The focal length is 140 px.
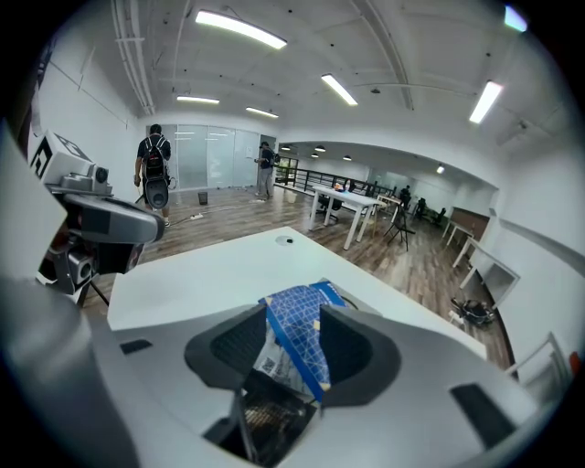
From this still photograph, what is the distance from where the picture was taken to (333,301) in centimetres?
19.0

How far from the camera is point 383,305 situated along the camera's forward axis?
26.3cm

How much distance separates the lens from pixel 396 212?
12.415 feet

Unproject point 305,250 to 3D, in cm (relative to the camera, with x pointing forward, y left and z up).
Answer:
(42.5, -3.8, -4.4)

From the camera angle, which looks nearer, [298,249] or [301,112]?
[298,249]

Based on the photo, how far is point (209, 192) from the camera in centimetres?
400.0

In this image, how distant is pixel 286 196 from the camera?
450.0cm

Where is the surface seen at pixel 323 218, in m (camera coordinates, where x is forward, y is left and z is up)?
(2.938, -0.641, 0.386)

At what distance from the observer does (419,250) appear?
2.254m

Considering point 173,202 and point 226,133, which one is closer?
point 173,202

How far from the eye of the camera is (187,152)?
353.8cm

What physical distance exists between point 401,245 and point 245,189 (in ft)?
16.350

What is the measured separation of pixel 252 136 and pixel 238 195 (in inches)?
109.04

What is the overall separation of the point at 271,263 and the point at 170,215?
3057mm

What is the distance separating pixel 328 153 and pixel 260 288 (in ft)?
20.166

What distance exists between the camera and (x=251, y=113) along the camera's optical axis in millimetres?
4116

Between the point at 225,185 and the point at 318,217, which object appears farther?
the point at 225,185

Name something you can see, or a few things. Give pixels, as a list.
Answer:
- blue packet [294,343]
